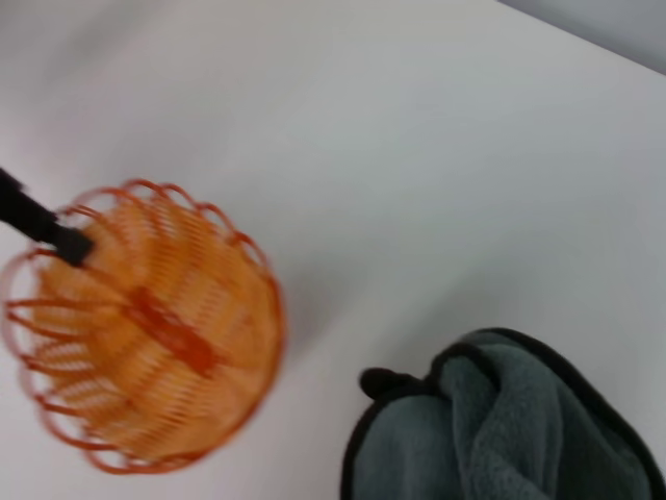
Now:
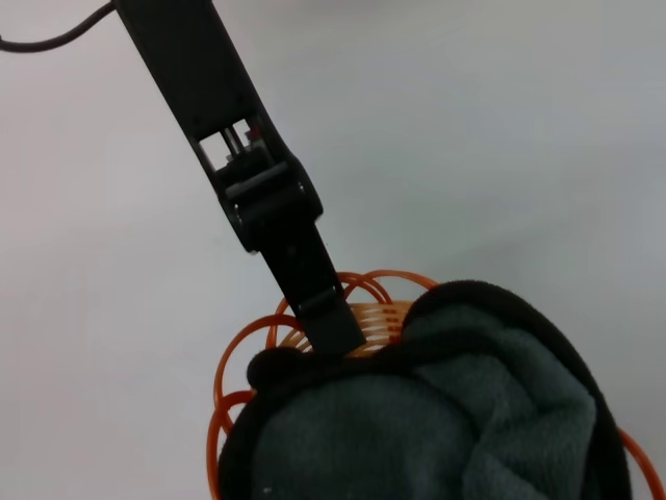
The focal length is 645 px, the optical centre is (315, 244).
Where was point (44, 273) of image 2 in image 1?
out of view
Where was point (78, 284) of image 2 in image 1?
out of view
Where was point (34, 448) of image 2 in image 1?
out of view
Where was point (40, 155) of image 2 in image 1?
out of view
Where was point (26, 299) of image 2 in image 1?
out of view
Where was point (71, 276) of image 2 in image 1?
out of view
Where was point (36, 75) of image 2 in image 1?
out of view
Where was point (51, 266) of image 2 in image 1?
out of view
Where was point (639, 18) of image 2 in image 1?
out of view
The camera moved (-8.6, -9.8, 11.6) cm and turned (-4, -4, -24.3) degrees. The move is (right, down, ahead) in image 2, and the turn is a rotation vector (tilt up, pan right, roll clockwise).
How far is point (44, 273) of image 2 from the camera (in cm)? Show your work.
In image 1: out of view, so can't triangulate
Estimated depth ≈ 38.5 cm
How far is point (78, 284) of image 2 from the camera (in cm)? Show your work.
In image 1: out of view, so can't triangulate
Estimated depth ≈ 37.9 cm
